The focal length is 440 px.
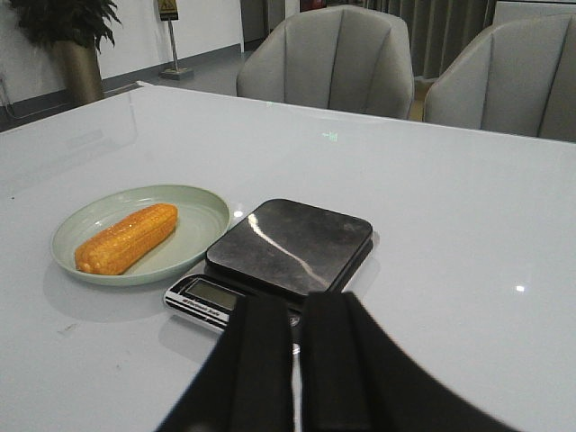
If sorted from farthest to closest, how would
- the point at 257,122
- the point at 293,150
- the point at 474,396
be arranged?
the point at 257,122 → the point at 293,150 → the point at 474,396

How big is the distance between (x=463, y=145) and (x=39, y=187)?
0.695 m

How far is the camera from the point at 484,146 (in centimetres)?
77.5

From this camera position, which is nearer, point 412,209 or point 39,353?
point 39,353

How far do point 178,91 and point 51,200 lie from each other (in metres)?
0.584

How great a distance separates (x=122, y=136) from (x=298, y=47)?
0.623 meters

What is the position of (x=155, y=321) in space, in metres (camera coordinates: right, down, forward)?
(-0.122, 0.109, 0.417)

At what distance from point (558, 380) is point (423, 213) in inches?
10.32

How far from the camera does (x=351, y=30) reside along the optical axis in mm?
1215

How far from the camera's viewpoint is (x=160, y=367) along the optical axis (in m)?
0.371

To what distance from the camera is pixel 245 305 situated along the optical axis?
10.7 centimetres

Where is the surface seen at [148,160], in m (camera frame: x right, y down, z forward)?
(-0.231, -0.076, 0.748)

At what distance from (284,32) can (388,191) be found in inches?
31.30

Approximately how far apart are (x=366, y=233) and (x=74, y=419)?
0.304 metres

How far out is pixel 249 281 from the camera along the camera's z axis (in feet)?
1.349

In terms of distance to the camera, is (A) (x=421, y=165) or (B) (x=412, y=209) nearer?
(B) (x=412, y=209)

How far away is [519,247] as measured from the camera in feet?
1.667

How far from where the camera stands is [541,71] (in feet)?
3.363

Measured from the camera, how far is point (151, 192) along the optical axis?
59.5cm

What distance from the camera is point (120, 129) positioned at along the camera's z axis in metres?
0.889

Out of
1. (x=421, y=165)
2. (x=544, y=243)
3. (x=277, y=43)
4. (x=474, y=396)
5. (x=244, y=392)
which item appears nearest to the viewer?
(x=244, y=392)

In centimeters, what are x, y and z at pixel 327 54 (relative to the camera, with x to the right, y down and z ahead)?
(11.8, -42.8, 125.9)
